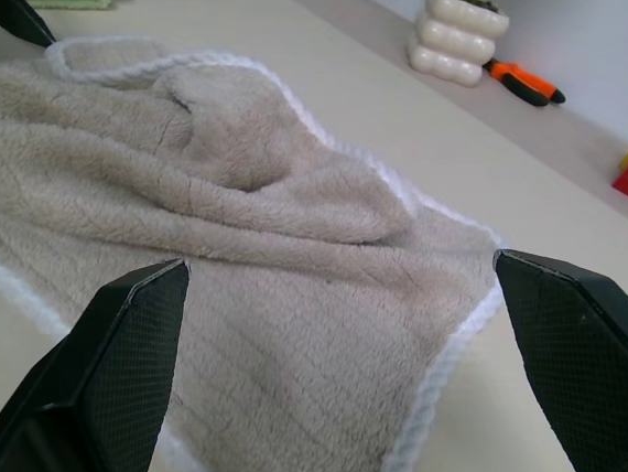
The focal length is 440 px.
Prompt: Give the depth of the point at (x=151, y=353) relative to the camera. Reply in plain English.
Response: The point at (x=151, y=353) appears at a camera distance of 0.08 meters.

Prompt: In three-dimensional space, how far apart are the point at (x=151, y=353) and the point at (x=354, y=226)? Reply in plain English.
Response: The distance separating the point at (x=151, y=353) and the point at (x=354, y=226) is roughly 0.14 meters.

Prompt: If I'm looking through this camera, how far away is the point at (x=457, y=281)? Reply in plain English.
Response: From where the picture was taken, the point at (x=457, y=281) is about 0.22 meters away.

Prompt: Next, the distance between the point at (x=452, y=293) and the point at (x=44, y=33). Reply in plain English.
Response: The straight-line distance between the point at (x=452, y=293) and the point at (x=44, y=33) is 0.30 meters.

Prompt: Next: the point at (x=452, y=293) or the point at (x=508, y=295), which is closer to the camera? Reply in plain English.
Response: Of the point at (x=508, y=295) and the point at (x=452, y=293), the one nearer the lens is the point at (x=508, y=295).

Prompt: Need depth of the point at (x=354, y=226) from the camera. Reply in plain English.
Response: The camera sees the point at (x=354, y=226) at a depth of 0.20 meters.

